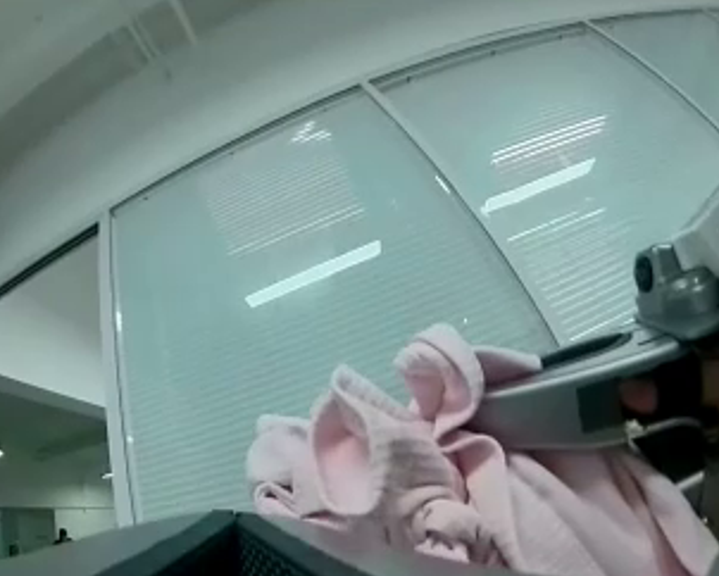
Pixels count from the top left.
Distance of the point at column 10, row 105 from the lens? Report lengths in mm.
1318
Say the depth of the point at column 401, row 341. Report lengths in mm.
854
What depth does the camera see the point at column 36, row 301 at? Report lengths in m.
1.689
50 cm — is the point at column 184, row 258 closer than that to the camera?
No
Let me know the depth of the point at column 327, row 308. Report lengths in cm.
91.1
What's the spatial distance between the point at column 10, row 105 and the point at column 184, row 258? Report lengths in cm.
166.7
